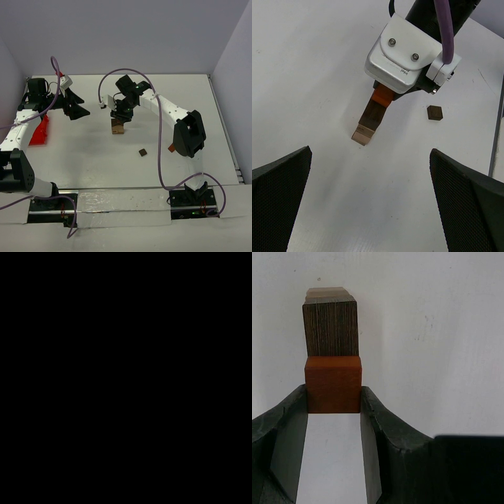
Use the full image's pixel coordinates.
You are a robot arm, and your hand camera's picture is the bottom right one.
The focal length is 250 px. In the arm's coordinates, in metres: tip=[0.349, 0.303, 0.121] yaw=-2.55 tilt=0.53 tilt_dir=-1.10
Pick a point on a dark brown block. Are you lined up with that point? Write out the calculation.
Dark brown block: pixel (330, 327)
Where the gripper would land: (334, 391)
Gap right in the picture ≈ -0.001 m
Gap up in the picture ≈ 0.038 m
Picture right, in the arm's axes = (cos(yaw), sin(yaw)) = (cos(-2.55), sin(-2.55)) = (-0.830, -0.558)
Picture up, in the arm's axes = (-sin(yaw), cos(yaw)) = (0.558, -0.830)
Move = gap right × picture right + gap up × picture up = -0.001 × (-0.830, -0.558) + 0.038 × (0.558, -0.830) = (0.022, -0.031) m
Target = tip + move = (0.349, 0.303) + (0.022, -0.031) = (0.371, 0.272) m
Distance to move = √(0.022² + (-0.031)²) = 0.038 m
Lined up (within 0.02 m)? 0.038 ≥ 0.02, so no
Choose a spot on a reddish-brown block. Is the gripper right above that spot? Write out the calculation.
Reddish-brown block: pixel (333, 385)
Where the gripper would land: (334, 391)
Gap right in the picture ≈ 0.000 m
Gap up in the picture ≈ 0.011 m
Picture right, in the arm's axes = (cos(yaw), sin(yaw)) = (cos(-2.55), sin(-2.55)) = (-0.830, -0.558)
Picture up, in the arm's axes = (-sin(yaw), cos(yaw)) = (0.558, -0.830)
Move = gap right × picture right + gap up × picture up = 0.000 × (-0.830, -0.558) + 0.011 × (0.558, -0.830) = (0.006, -0.009) m
Target = tip + move = (0.349, 0.303) + (0.006, -0.009) = (0.355, 0.294) m
Distance to move = √(0.006² + (-0.009)²) = 0.011 m
Lined up (within 0.02 m)? 0.011 < 0.02, so yes
